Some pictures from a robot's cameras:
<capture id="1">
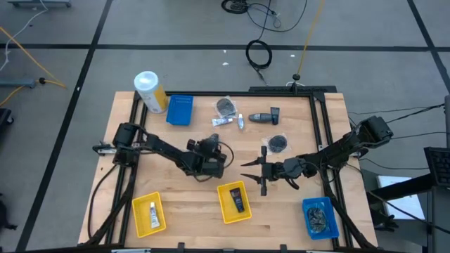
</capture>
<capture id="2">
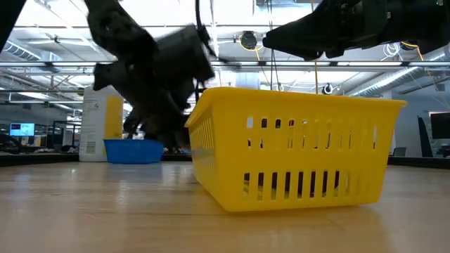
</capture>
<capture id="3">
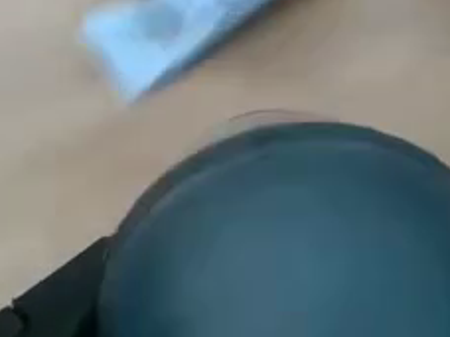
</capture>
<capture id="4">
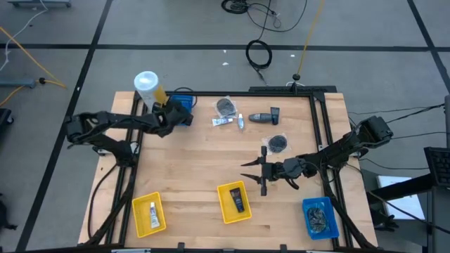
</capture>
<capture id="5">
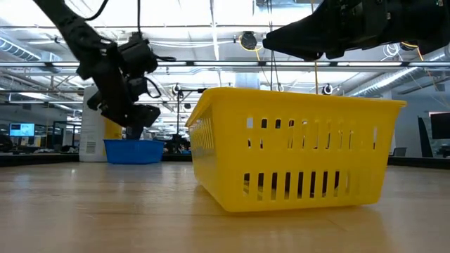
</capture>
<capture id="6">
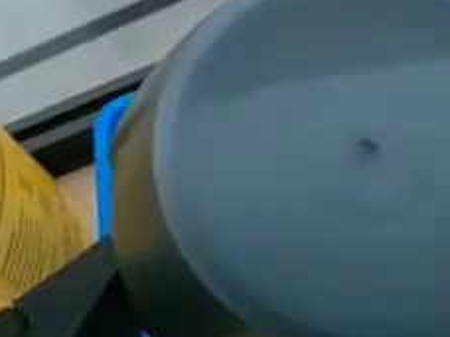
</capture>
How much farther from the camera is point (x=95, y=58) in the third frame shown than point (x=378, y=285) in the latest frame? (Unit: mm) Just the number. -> 156
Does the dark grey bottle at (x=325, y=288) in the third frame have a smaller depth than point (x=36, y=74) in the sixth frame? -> Yes
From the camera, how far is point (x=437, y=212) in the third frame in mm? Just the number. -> 66
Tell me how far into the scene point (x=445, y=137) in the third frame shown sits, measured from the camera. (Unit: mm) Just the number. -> 180
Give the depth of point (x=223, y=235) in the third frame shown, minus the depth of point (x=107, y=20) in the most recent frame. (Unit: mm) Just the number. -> -1632
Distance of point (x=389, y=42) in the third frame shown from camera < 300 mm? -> Yes
